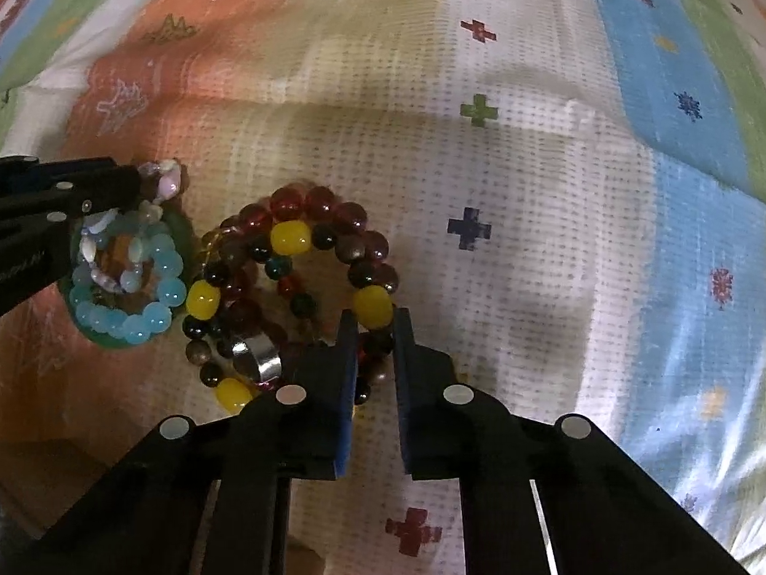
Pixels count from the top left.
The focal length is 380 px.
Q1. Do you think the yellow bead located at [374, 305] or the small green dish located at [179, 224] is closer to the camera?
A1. the yellow bead

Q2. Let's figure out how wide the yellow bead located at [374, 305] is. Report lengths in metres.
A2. around 0.013 m

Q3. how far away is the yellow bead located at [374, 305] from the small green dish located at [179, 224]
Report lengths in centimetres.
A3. around 9.4 cm

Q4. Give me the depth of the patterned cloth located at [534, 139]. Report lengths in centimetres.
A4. around 15.1 cm

